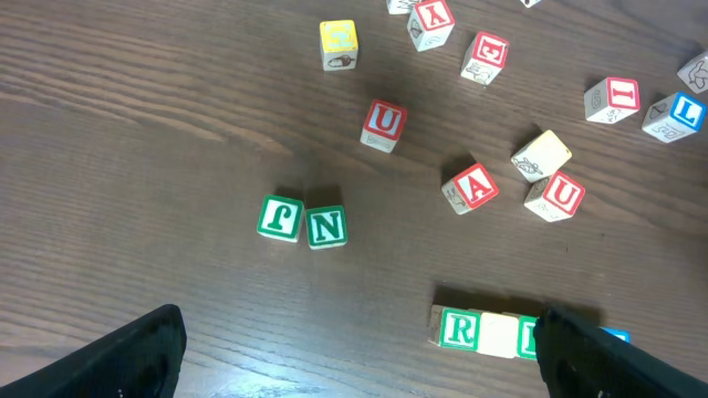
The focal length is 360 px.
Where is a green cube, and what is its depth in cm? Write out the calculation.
Location: (524, 322)
Opposite edges: (527, 316), (527, 358)
Size in pixels = 358 - 316 = 42 px
Physical size ≈ 3.1 cm
Depth = focal length * physical size / size in pixels = 360 * 3.1 / 42 = 26.6 cm
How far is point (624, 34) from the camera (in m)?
0.372
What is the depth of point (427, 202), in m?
0.316
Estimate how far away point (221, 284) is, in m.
0.288
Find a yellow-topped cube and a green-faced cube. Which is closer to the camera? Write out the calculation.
Yellow-topped cube: at (337, 39), depth ≈ 30.6 cm
Green-faced cube: at (281, 211), depth ≈ 27.3 cm
Depths: 27.3 < 30.6
Closer to the camera: green-faced cube
